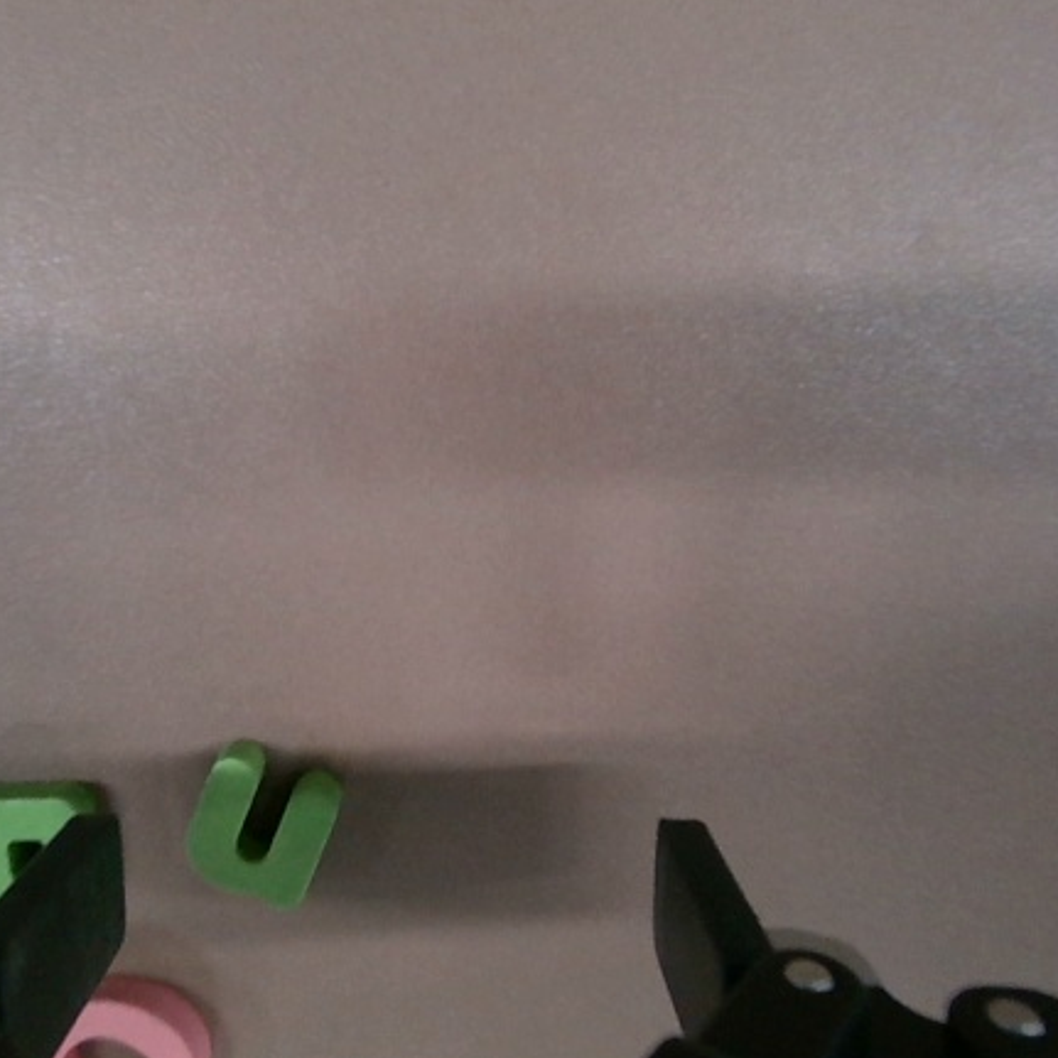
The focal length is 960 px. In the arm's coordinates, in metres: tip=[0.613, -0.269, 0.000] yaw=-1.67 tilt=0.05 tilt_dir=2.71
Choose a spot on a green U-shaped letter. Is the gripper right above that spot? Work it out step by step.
Green U-shaped letter: at (268, 818)
Going straight down, the gripper lands at: (391, 852)
Offset right in the image: about -0.022 m
Offset up in the image: about 0.007 m
Image right, in the arm's axes = (cos(yaw), sin(yaw)) = (cos(-1.67), sin(-1.67)) = (-0.099, -0.995)
Image up, in the arm's axes = (-sin(yaw), cos(yaw)) = (0.995, -0.099)
Move = offset right * image right + offset up * image up = -0.022 * (-0.099, -0.995) + 0.007 * (0.995, -0.099) = (0.009, 0.021) m
Goal = tip + move = (0.613, -0.269) + (0.009, 0.021) = (0.622, -0.248) m
Length of the move = sqrt(0.009^2 + 0.021^2) = 0.023 m
Lined up (within 0.02 m)? 0.023 >= 0.02, so no
